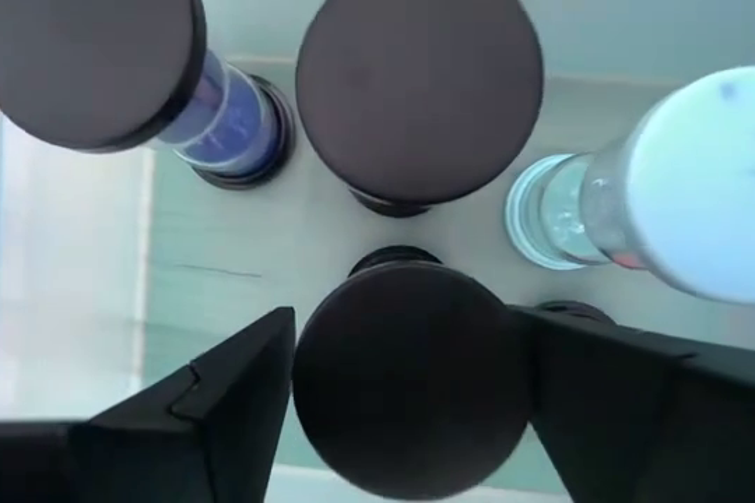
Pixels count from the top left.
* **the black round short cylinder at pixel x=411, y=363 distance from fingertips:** 27 mm.
